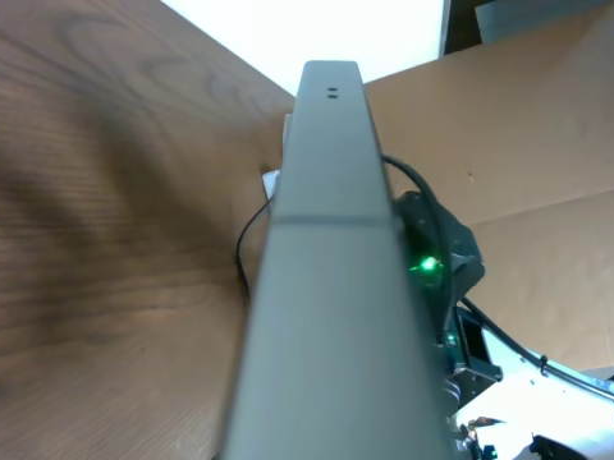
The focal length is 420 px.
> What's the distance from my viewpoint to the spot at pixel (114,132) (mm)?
380 millimetres
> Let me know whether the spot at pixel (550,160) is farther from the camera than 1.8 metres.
no
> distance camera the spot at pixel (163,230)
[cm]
41 centimetres
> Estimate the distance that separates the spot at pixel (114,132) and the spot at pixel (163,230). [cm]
10 centimetres
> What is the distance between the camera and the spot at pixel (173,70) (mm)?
506 millimetres
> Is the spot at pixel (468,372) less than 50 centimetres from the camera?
yes
